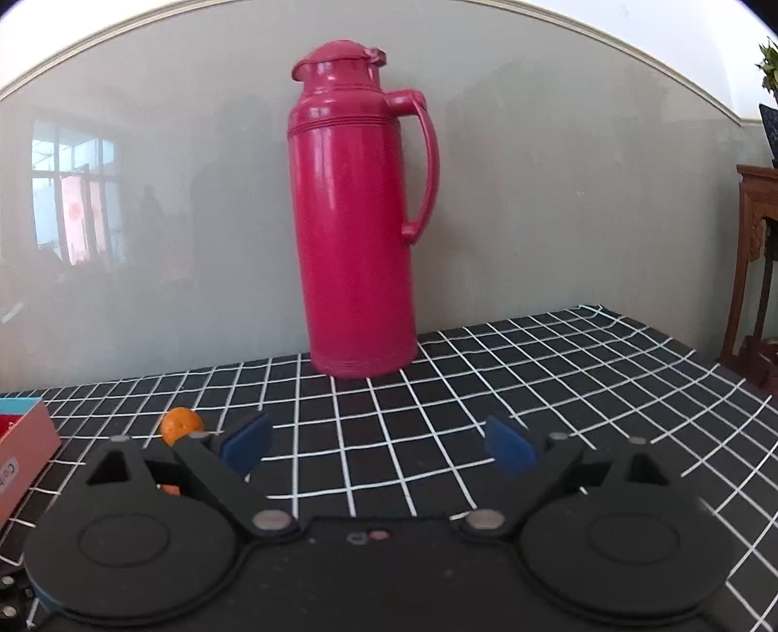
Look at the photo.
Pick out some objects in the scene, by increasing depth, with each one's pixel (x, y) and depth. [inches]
- orange fruit: [177, 422]; 10.4 in
- red thermos flask: [355, 235]; 14.0 in

